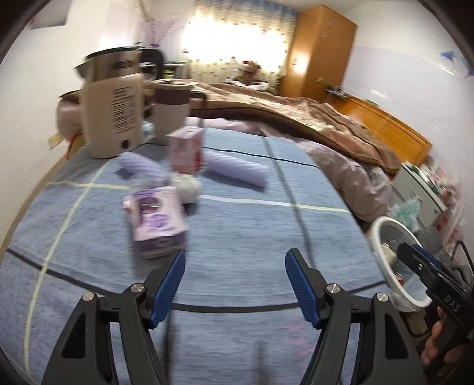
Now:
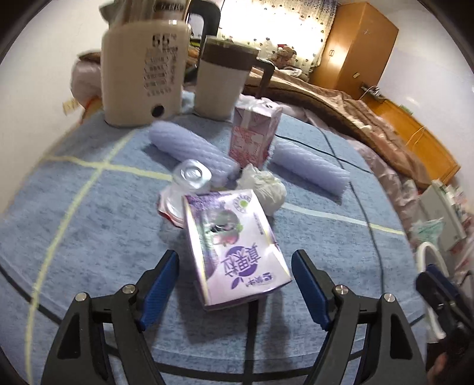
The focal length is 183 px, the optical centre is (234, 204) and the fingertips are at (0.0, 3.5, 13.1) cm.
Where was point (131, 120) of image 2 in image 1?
[108, 153]
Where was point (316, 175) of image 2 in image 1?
[239, 173]
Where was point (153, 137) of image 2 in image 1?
[121, 163]
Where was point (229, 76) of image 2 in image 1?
[173, 110]
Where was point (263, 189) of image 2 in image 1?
[180, 184]
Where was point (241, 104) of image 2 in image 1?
[170, 134]
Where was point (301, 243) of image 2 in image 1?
[216, 219]
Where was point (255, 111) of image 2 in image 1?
[176, 136]
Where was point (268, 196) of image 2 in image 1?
[183, 189]
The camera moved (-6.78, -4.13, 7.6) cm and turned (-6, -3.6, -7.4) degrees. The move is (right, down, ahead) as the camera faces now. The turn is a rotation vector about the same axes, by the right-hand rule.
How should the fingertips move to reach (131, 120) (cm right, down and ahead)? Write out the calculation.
Match in image 1: (108, 153)
Lens distortion: too large to triangulate
Estimated depth ≈ 21.0 cm
Right of the camera ≈ -14.5 cm
Down from the camera ≈ -11.8 cm
Offset = (right, down, depth) - fingertips = (-14.5, -11.8, 21.0) - (0.0, 3.5, 13.1) = (-14.5, -15.3, 7.9) cm
If I closed now, would that point be between the fingertips? no
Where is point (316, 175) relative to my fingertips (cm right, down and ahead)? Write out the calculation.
Match in image 1: (239, 173)
Lens distortion: too large to triangulate
Estimated depth ≈ 20.5 cm
Right of the camera ≈ 10.1 cm
Down from the camera ≈ -3.5 cm
Offset = (right, down, depth) - fingertips = (10.1, -3.5, 20.5) - (0.0, 3.5, 13.1) = (10.1, -7.0, 7.4) cm
If I closed now, would that point be between the fingertips? no
